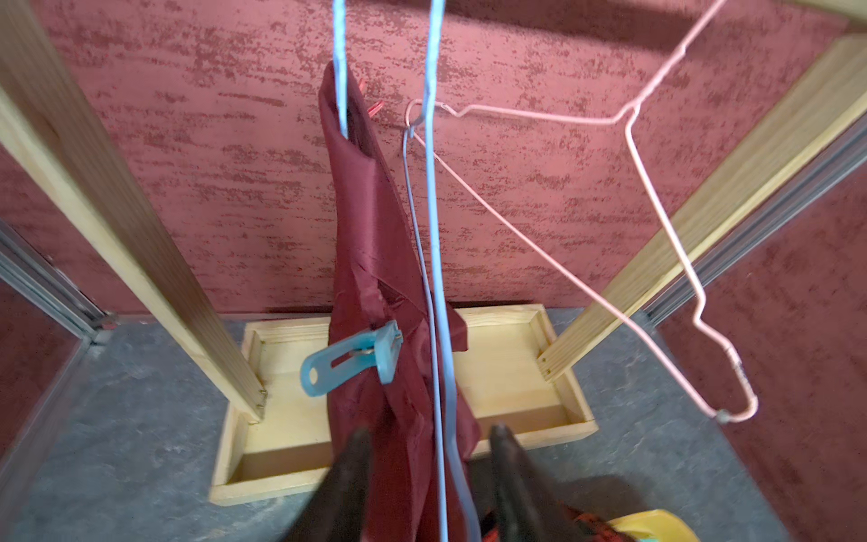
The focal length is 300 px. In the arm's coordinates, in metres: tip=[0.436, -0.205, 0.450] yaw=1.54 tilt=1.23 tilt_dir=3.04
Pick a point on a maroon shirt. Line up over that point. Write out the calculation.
Maroon shirt: pixel (374, 263)
Where the gripper would land: (371, 541)
Offset right in the picture: about -0.025 m
Offset up in the picture: about 0.062 m
Picture right, in the arm's axes = (cos(yaw), sin(yaw)) = (cos(1.54), sin(1.54)) = (0.031, 1.000)
Picture up, in the arm's axes = (-sin(yaw), cos(yaw)) = (-1.000, 0.031)
Move = offset right * picture right + offset up * picture up = -0.025 * (0.031, 1.000) + 0.062 * (-1.000, 0.031) = (-0.063, -0.023) m
Goal = tip + move = (0.436, -0.205) + (-0.063, -0.023) = (0.373, -0.228) m
Distance to move = sqrt((-0.063)^2 + (-0.023)^2) = 0.067 m
Lined up before the move (within 0.02 m)? 0.067 >= 0.02, so no
